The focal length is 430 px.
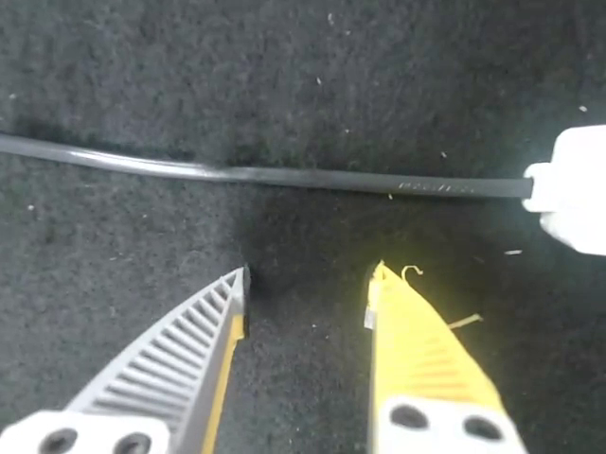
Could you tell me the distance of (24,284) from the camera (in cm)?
12.1

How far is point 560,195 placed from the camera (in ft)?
0.341

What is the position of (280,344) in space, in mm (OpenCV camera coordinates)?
(-3, 37, 129)

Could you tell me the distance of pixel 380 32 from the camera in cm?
10.2

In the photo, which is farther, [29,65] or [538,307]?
[538,307]

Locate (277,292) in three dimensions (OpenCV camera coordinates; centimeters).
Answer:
(-0.4, 2.1, 12.3)

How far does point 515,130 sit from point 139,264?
0.105 metres

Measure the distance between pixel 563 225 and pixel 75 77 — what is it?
0.123 metres

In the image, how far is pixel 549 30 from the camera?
4.01 inches

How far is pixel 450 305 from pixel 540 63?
0.221ft

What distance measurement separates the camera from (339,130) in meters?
0.109

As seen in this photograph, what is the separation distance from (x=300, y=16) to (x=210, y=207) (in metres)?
0.052

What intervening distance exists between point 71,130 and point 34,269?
0.041m

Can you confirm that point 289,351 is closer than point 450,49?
No

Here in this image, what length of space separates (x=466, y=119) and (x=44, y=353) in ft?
0.444

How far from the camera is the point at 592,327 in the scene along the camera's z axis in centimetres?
12.8

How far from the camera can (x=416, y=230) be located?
11.7 centimetres

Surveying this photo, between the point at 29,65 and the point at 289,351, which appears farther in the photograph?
the point at 289,351

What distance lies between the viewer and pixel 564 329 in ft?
0.418

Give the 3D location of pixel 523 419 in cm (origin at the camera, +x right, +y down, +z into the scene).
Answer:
(7.4, 6.4, 13.8)

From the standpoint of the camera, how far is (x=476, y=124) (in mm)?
109
